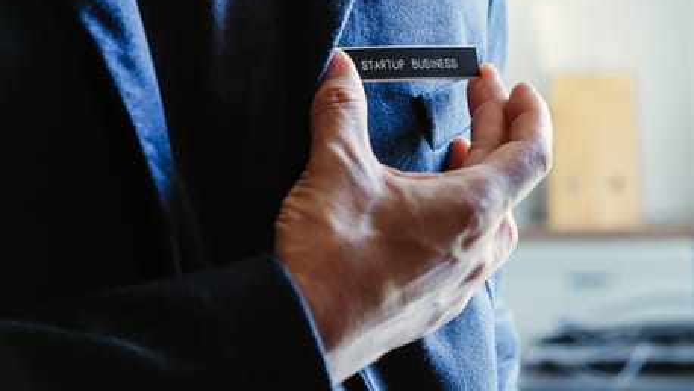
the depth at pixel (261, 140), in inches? 26.1
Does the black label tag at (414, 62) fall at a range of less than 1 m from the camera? Yes.
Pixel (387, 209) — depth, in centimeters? 63.2
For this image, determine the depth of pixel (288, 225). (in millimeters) 629
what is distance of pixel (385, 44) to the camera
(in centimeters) 69.5
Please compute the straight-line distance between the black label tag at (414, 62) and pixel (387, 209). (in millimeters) 84
